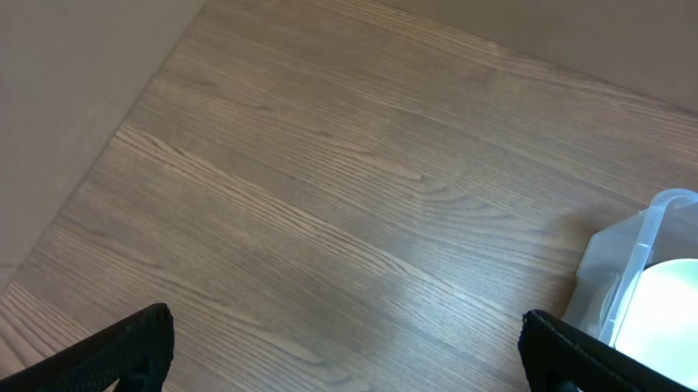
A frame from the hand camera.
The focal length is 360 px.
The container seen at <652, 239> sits fifteen inches from the gripper's fingertips.
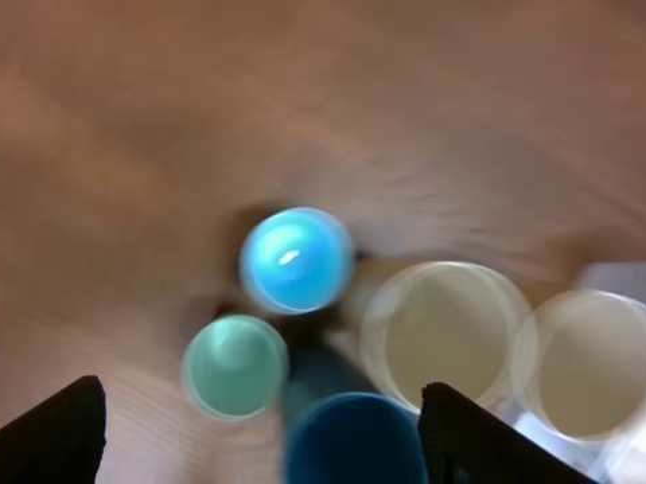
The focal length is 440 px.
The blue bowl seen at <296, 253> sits ten inches from the gripper's fingertips.
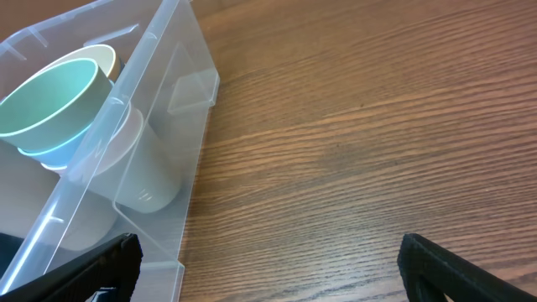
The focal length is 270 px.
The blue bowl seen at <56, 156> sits six inches from the gripper's fingertips.
